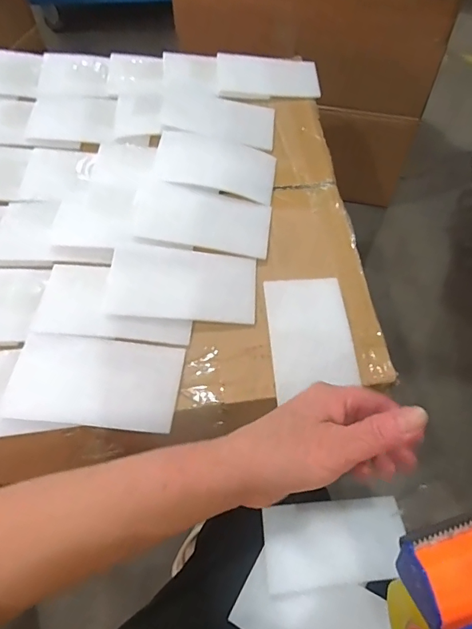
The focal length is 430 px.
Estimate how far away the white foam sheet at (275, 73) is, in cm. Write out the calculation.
Edges: (216, 74), (319, 82)
True size ~ 14.7 cm
Size in pixels = sqrt((319 - 216)**2 + (82 - 74)**2) = 103 px
Depth = focal length * true size / size in pixels = 430 * 14.7 / 103 = 61.4 cm
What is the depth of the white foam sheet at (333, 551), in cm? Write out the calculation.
Edges: (263, 548), (405, 534)
True size ~ 14.0 cm
Size in pixels = sqrt((405 - 263)**2 + (548 - 534)**2) = 143 px
Depth = focal length * true size / size in pixels = 430 * 14.0 / 143 = 42.1 cm
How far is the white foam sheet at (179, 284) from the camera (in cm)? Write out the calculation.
Edges: (106, 279), (255, 290)
True size ~ 15.3 cm
Size in pixels = sqrt((255 - 106)**2 + (290 - 279)**2) = 149 px
Depth = focal length * true size / size in pixels = 430 * 15.3 / 149 = 44.2 cm
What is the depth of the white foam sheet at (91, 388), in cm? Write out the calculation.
Edges: (11, 374), (178, 391)
True size ~ 15.0 cm
Size in pixels = sqrt((178 - 11)**2 + (391 - 374)**2) = 168 px
Depth = focal length * true size / size in pixels = 430 * 15.0 / 168 = 38.4 cm
